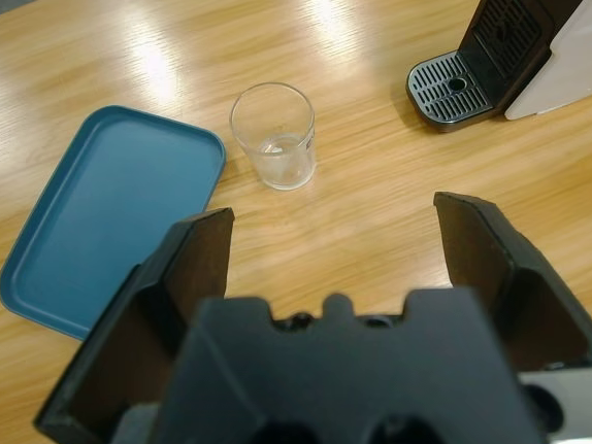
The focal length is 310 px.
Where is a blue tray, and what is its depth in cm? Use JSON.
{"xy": [135, 171], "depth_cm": 33.7}
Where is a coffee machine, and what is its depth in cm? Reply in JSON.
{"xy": [557, 34], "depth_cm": 23.4}
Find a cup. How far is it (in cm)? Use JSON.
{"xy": [271, 118], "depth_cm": 33.3}
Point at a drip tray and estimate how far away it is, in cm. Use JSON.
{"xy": [445, 93], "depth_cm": 33.5}
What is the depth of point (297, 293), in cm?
30.5
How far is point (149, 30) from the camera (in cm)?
38.8
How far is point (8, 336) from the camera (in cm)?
29.3
